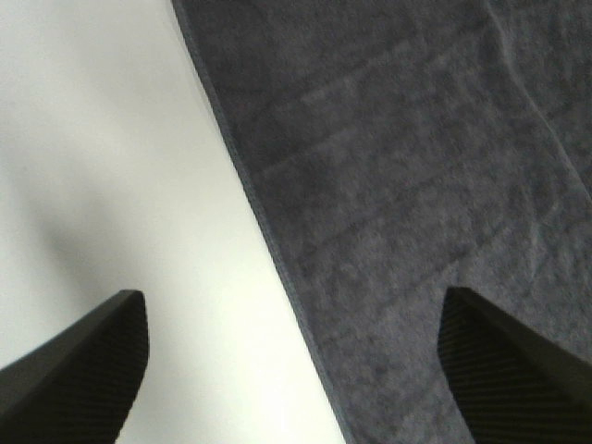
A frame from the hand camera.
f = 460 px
**Question:** Please report the distance between the lens and the towel located at (x=416, y=184). [cm]
**Answer:** 30.0cm

**Question:** Depth reading at point (x=118, y=144) in cm?
**Answer:** 24.2cm

**Question:** Camera-to-point (x=98, y=85) range in cm?
**Answer:** 23.8cm

**Question:** What's the depth of point (x=149, y=313) in this frame in cm?
**Answer:** 25.0cm

